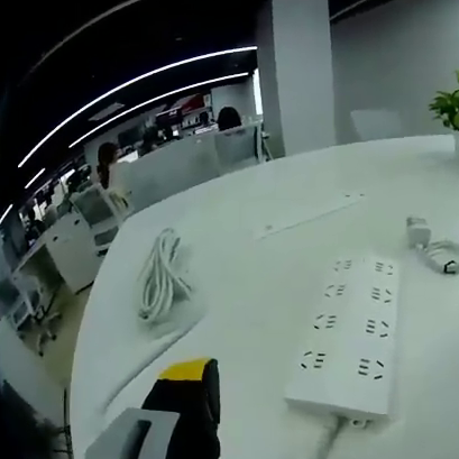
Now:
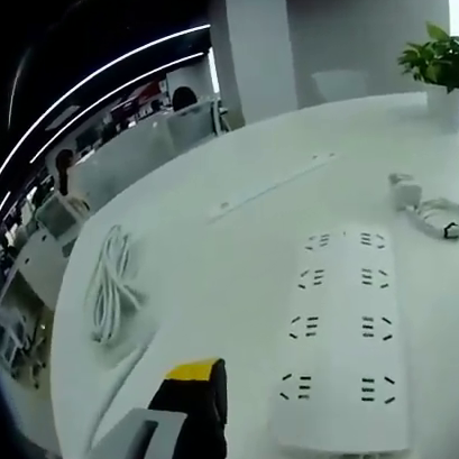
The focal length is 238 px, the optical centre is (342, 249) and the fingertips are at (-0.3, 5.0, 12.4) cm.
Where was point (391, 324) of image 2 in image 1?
[387, 327]
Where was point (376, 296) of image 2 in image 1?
[380, 307]
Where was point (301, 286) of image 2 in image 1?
[326, 295]
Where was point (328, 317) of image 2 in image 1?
[343, 317]
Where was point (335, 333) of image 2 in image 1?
[347, 328]
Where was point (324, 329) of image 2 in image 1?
[339, 324]
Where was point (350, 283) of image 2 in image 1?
[363, 296]
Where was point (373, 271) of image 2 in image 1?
[381, 290]
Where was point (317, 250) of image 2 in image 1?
[341, 271]
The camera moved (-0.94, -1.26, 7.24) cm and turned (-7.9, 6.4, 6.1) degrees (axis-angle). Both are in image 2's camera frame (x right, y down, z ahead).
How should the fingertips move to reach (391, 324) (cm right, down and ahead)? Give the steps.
In image 1: (387, 327)
Lens distortion: small
Without the rotation = (387, 327) rotated by (7.9, -6.4, -6.1) degrees = (365, 288)
Disparity in y = 288 - 324 = -36 px
Pixels from centre = 288 - 249 = 39 px
Depth = (focal length × move down - pixels from centre × move ahead) / disparity = (238 × (-1.26) - 39 × 7.24) / (-36) = (-299.88 - 282.36) / (-36) = -582.24 / (-36) = 16.2 cm
Right of the camera ≈ 3.5 cm
Down from the camera ≈ 5.4 cm
Offset = (right, down, depth) - fingertips = (3.5, 5.4, 16.2) - (-0.3, 5.0, 12.4) = (3.8, 0.4, 3.8) cm
If I closed now, would that point be between the fingertips? no
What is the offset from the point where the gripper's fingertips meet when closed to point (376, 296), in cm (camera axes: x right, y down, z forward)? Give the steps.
In image 1: (380, 307)
Lens distortion: small
Without the rotation = (380, 307) rotated by (7.9, -6.4, -6.1) degrees = (357, 270)
Disparity in y = 270 - 296 = -26 px
Pixels from centre = 270 - 249 = 21 px
Depth = (focal length × move down - pixels from centre × move ahead) / disparity = (238 × (-1.26) - 21 × 7.24) / (-26) = (-299.88 - 152.04) / (-26) = -451.92 / (-26) = 17.4 cm
Right of the camera = (x - centre x) × depth / focal length = (376 - 342) × 17.4 / 238 = 2.5 cm
Down from the camera = (y - centre y) × depth / focal length = (296 - 249) × 17.4 / 238 = 3.4 cm
Offset = (right, down, depth) - fingertips = (2.5, 3.4, 17.4) - (-0.3, 5.0, 12.4) = (2.8, -1.6, 5.0) cm
If I closed now, would that point be between the fingertips? no
